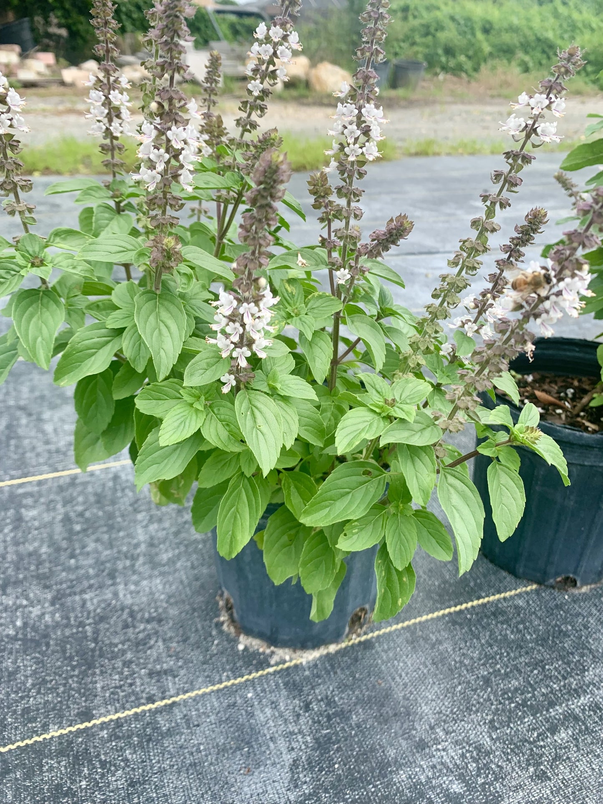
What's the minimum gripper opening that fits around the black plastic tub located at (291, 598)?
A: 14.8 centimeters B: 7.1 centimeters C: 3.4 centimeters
A
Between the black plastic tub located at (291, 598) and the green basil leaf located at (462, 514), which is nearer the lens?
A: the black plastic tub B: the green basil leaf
B
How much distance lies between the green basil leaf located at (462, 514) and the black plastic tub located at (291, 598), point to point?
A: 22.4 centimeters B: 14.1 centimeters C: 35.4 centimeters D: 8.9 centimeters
A
